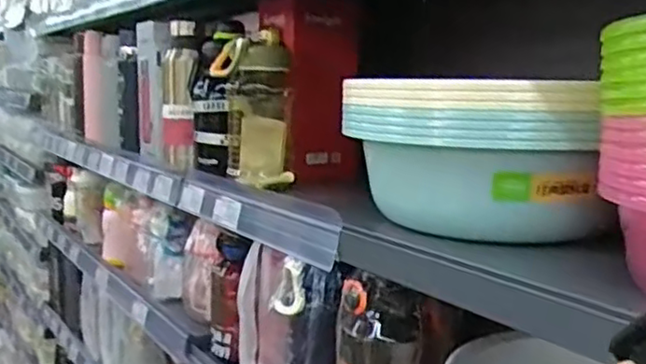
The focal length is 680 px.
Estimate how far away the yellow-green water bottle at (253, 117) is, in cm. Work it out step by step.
Edge pixels: (262, 29), (268, 187)
Physical size ≈ 21.2 cm
Size in pixels = sqrt((268 - 262)^2 + (187 - 29)^2) = 158 px
Distance from the camera = focal length * physical size / size in pixels = 680 * 21.2 / 158 = 91.2 cm
